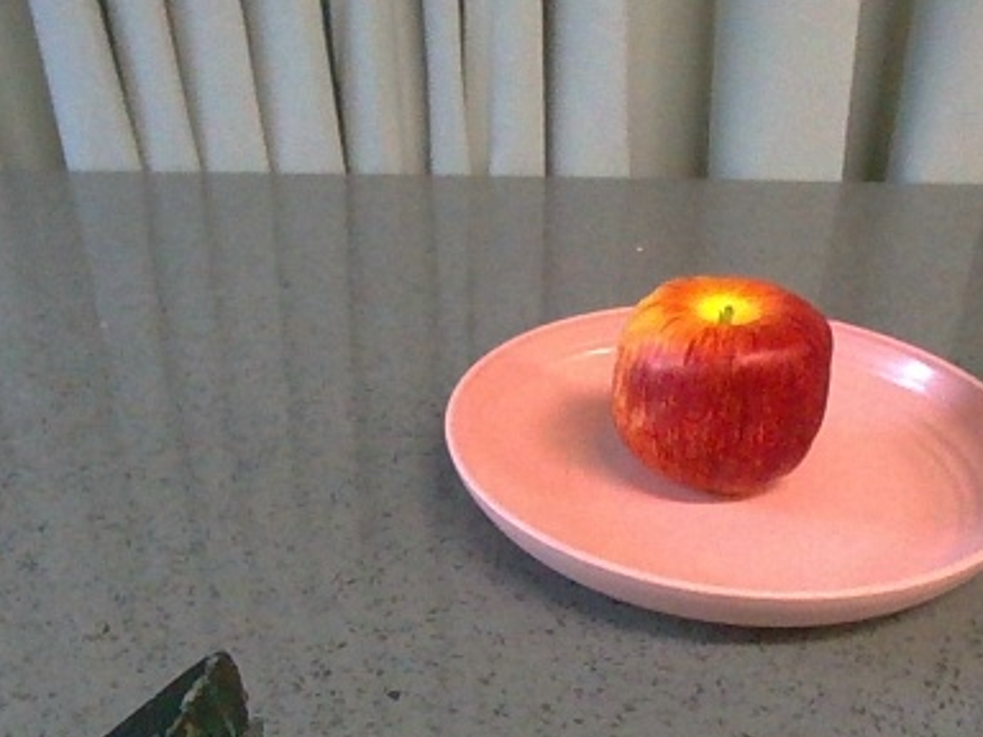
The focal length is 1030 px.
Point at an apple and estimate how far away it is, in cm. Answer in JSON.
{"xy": [720, 385], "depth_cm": 30.7}
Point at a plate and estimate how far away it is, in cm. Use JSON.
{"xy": [912, 495], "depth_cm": 34.5}
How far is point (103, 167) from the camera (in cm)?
71.7
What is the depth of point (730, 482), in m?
0.330
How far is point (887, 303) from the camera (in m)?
0.530
